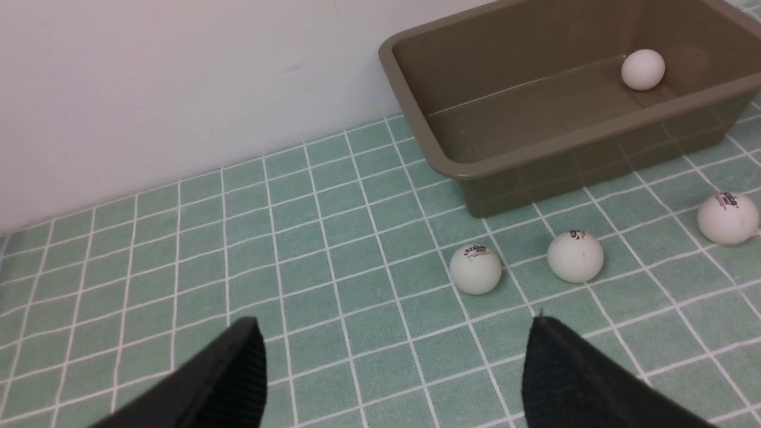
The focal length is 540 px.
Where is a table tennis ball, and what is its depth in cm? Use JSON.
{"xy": [728, 213], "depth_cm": 39.8}
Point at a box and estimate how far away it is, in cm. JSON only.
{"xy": [532, 125], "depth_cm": 55.3}
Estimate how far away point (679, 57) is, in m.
0.530
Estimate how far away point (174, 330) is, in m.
0.466
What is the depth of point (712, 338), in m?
0.374
